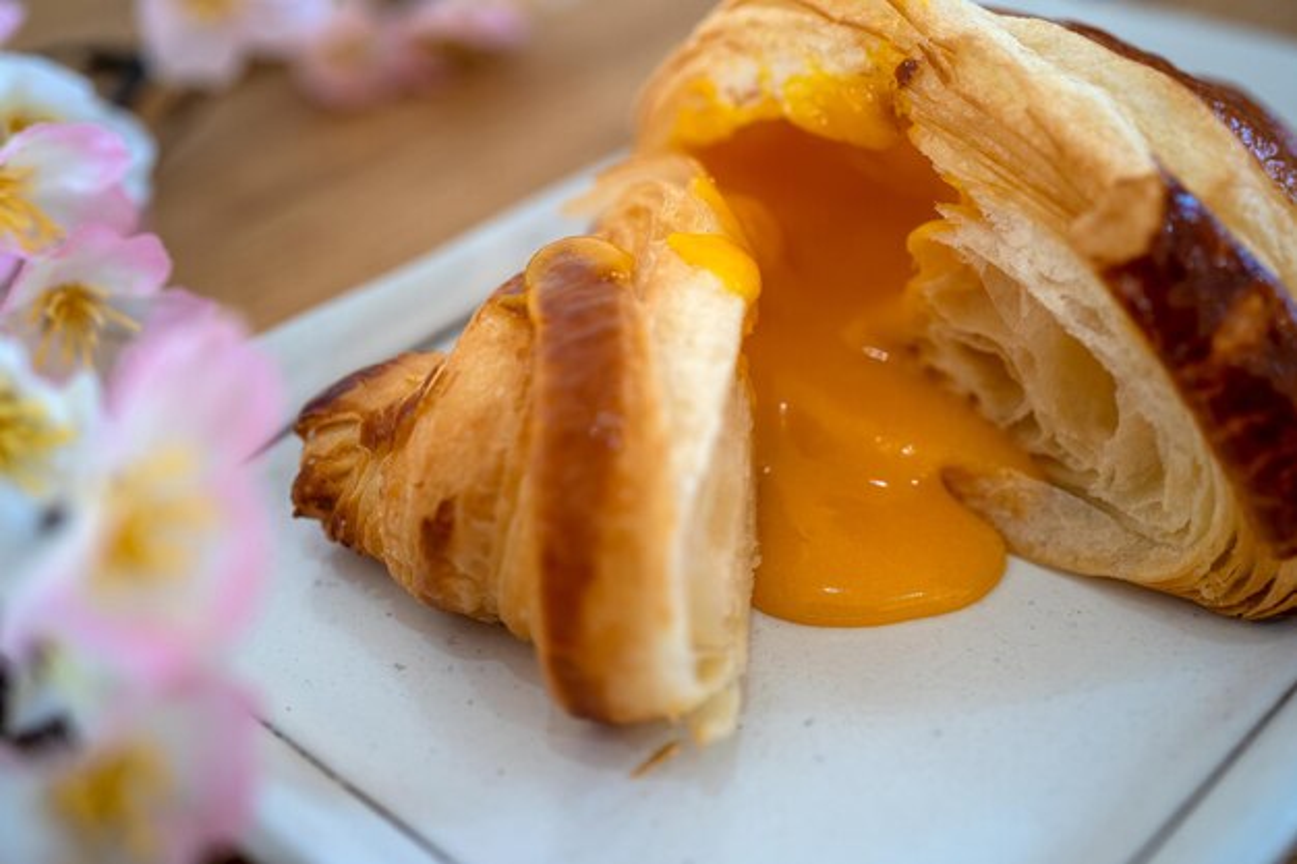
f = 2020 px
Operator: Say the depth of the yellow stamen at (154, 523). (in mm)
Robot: 199 millimeters
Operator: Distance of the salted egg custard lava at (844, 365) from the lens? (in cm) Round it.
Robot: 31 centimeters
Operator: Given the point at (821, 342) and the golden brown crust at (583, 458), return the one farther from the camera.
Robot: the point at (821, 342)
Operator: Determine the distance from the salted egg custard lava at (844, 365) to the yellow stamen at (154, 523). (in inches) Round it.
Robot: 5 inches
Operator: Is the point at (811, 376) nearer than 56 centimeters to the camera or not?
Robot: yes
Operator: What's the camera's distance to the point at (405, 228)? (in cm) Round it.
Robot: 40 centimeters
